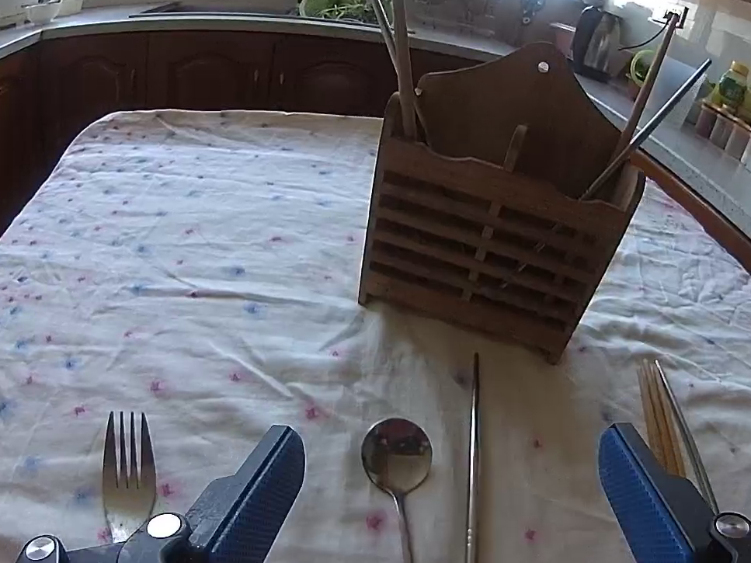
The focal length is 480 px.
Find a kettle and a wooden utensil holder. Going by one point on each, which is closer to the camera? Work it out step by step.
Kettle: pixel (596, 37), depth ≈ 122.5 cm
Wooden utensil holder: pixel (519, 276), depth ≈ 28.4 cm
Compare the depths: 28.4 < 122.5
Closer: wooden utensil holder
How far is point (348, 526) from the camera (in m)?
0.192
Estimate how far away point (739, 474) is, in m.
0.265
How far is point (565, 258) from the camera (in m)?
0.272
